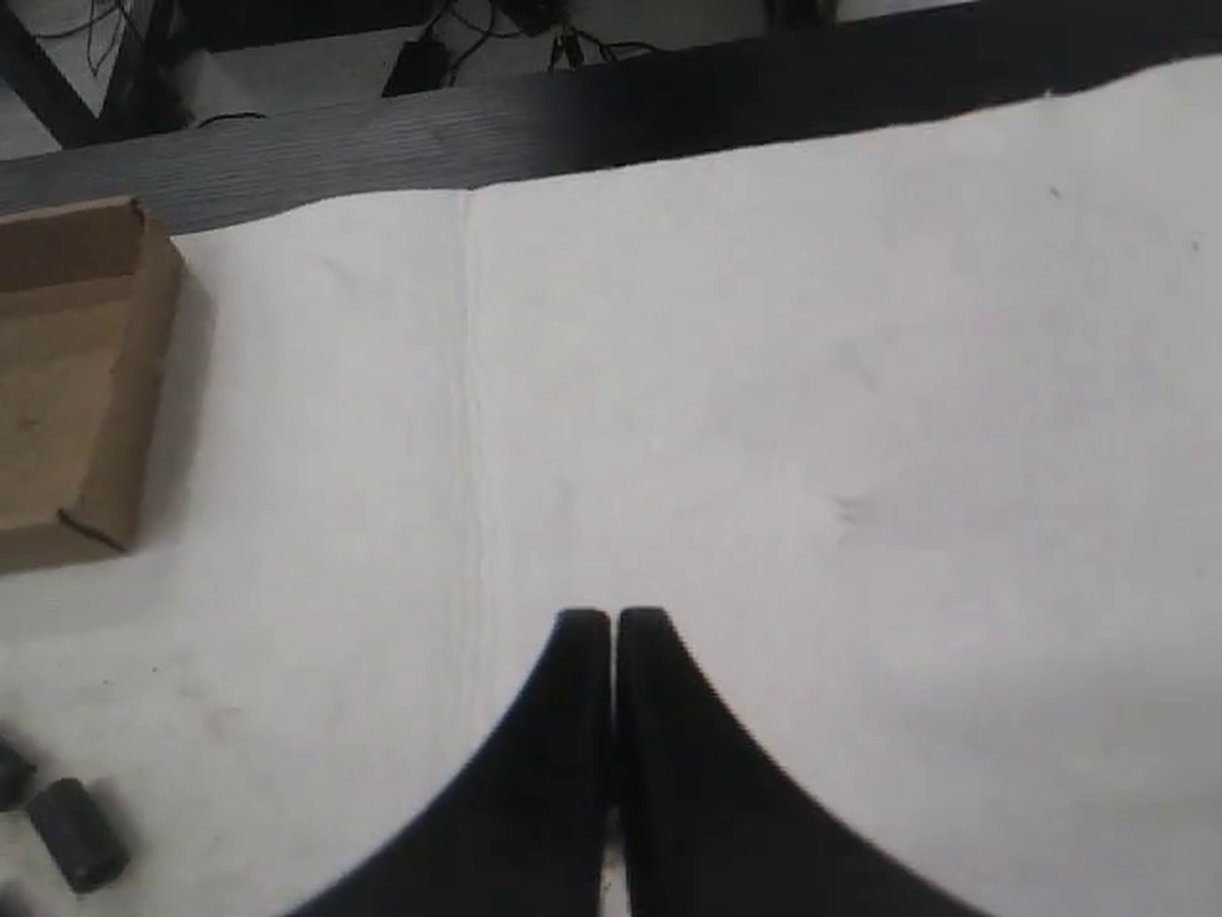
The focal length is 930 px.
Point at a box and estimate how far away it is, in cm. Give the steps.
Position in the image: (77, 383)
Edges: (92, 201), (92, 560)
Size in pixels = 560 - 201 = 359 px
Real size ≈ 15.8 cm
Depth = focal length * real size / size in pixels = 930 * 15.8 / 359 = 40.9 cm
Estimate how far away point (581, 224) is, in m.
0.42
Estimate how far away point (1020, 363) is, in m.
0.35
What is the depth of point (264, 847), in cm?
30.7
